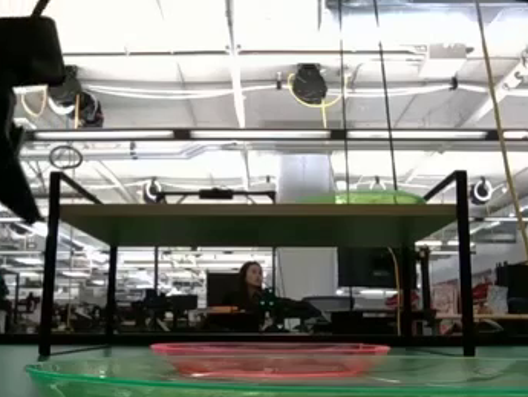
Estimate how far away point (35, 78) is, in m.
0.378
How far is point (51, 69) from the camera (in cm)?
36.9
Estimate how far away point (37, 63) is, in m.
0.356
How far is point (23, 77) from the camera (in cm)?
37.2
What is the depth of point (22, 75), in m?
0.369
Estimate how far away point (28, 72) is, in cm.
36.6
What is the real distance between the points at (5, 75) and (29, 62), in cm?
2.7
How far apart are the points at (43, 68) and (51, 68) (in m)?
0.005
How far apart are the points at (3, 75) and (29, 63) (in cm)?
2.6
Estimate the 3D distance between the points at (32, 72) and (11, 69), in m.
0.015
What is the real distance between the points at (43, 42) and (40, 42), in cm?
0.2
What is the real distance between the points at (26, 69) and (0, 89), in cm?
6.2
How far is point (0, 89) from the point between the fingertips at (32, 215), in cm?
8.7
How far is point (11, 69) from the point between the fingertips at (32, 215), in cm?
10.5
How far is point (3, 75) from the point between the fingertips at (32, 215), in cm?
10.5
